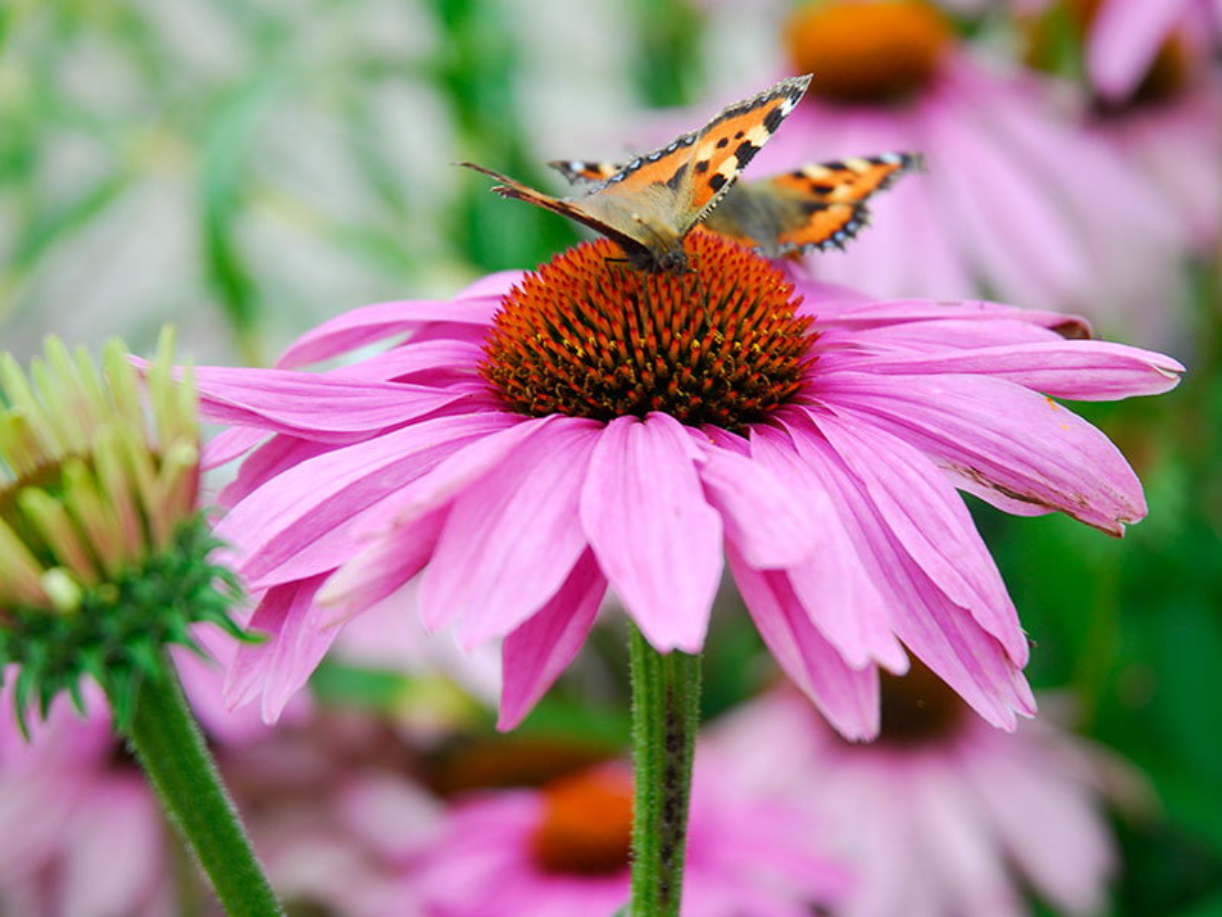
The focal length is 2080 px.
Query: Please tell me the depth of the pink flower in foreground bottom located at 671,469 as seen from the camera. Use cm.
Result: 18.5 cm
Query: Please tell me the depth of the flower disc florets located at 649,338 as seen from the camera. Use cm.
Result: 20.7 cm
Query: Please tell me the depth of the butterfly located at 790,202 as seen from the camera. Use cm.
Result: 24.3 cm
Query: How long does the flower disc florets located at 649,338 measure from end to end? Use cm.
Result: 3.2 cm
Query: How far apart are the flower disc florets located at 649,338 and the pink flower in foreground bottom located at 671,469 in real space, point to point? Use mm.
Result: 26 mm
